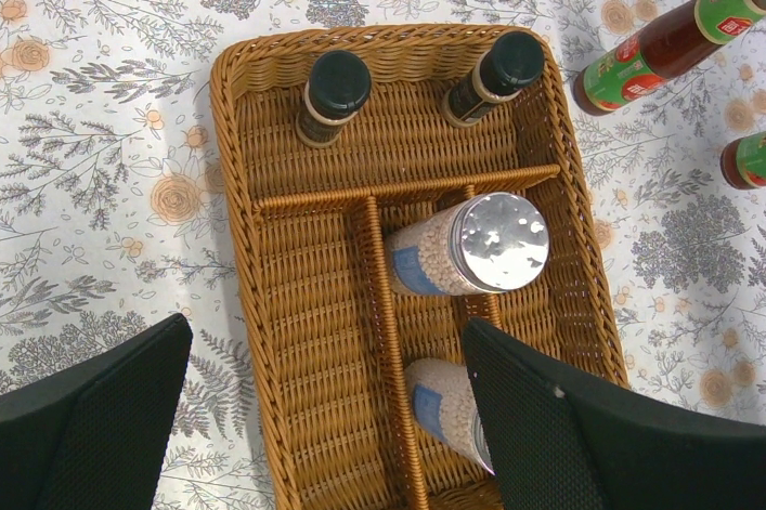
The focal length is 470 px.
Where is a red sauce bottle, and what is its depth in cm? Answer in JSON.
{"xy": [758, 154], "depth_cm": 47.1}
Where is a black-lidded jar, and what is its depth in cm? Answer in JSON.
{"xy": [506, 70], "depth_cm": 32.4}
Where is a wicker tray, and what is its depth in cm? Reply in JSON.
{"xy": [317, 200], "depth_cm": 34.2}
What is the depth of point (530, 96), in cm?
41.7
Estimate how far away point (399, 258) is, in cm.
34.8
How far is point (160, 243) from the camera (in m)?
0.376
